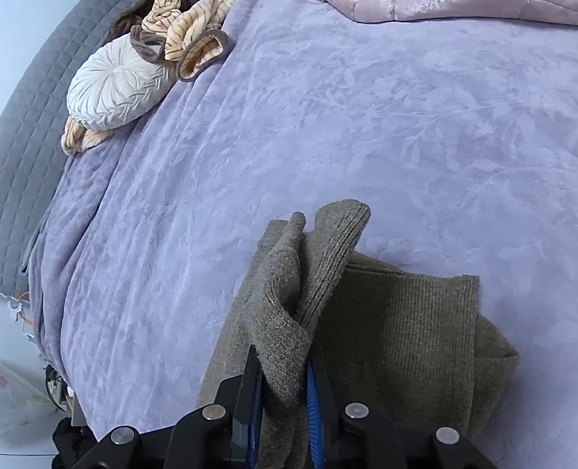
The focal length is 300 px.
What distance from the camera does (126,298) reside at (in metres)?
0.461

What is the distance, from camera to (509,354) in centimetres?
13.9

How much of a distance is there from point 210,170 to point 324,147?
0.186 meters

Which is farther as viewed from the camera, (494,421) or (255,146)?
(255,146)

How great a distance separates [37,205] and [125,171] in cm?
62.7

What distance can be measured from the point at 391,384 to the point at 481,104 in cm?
24.2

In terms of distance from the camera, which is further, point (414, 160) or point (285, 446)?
point (414, 160)

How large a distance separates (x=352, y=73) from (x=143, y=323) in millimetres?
452

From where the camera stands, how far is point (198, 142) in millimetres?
462

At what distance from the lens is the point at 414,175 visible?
0.235m

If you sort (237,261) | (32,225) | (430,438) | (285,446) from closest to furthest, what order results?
(430,438), (285,446), (237,261), (32,225)

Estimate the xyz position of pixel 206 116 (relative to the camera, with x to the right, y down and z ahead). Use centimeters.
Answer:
(-13.8, -20.6, 47.6)

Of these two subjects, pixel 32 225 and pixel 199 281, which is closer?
pixel 199 281

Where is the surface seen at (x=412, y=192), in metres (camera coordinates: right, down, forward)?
(0.101, -0.037, 0.233)

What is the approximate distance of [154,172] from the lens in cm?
54.4

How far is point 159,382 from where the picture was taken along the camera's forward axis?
1.137 ft

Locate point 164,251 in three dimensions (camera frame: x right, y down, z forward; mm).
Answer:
(-186, 22, 424)

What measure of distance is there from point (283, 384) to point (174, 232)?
0.376 meters

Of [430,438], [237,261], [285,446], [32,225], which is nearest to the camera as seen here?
[430,438]

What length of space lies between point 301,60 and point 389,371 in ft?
1.327

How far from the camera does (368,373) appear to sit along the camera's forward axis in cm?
15.2

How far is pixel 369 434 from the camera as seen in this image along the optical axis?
0.061 m

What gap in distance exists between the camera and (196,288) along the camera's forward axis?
356mm
